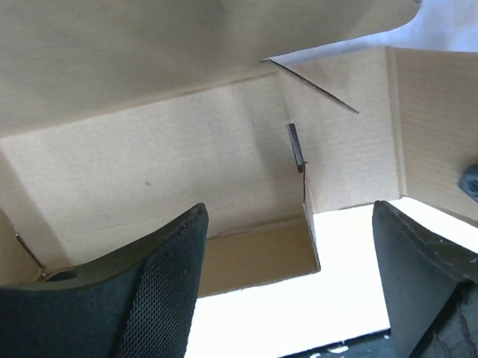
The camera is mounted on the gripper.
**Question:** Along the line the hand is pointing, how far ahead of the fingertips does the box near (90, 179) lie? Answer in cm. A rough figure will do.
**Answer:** About 4 cm.

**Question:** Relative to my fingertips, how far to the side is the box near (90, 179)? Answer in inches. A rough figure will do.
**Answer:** 5 in left.

